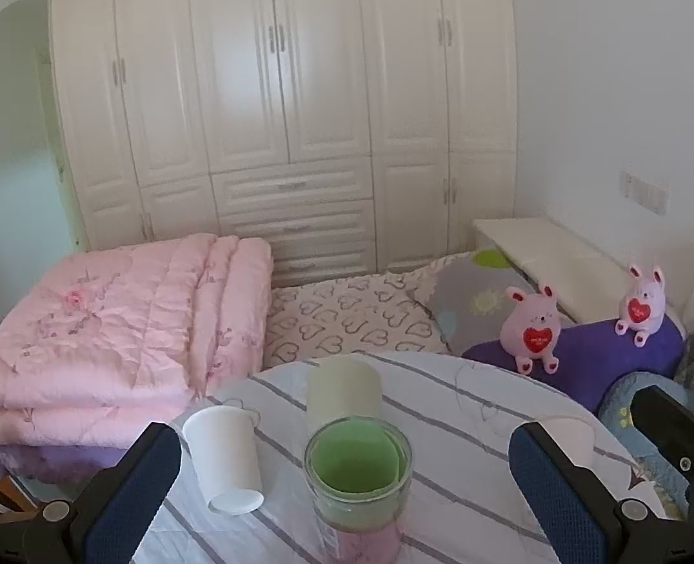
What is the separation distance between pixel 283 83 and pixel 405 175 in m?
0.745

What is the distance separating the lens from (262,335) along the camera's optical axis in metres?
1.069

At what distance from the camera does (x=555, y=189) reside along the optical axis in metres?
1.611

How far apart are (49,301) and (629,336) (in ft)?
5.439

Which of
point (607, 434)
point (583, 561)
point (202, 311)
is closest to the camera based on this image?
point (583, 561)

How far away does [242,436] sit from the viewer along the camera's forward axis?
33.0cm

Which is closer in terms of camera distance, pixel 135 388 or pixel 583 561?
pixel 583 561

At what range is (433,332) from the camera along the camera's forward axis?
4.138 feet

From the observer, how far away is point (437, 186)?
195.8cm

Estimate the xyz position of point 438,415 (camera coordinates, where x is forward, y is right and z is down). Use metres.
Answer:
(0.405, 0.100, 0.143)

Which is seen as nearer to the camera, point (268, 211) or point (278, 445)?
point (278, 445)

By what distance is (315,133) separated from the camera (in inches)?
70.73

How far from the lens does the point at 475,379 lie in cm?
45.1

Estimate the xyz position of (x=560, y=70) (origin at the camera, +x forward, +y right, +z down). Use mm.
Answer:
(1361, 917, -931)

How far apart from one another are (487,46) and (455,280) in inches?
50.22

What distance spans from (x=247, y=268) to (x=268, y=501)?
109.7 cm

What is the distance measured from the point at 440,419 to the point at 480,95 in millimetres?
1840

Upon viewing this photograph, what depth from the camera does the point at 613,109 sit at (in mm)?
1113

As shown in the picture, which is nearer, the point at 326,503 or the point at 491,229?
the point at 326,503

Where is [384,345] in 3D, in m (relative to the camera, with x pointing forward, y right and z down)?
(1.237, 0.117, 0.198)

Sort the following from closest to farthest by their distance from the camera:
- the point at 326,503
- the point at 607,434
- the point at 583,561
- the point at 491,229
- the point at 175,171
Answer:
1. the point at 583,561
2. the point at 326,503
3. the point at 607,434
4. the point at 491,229
5. the point at 175,171

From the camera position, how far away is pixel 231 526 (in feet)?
0.962

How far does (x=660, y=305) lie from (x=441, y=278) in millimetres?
790
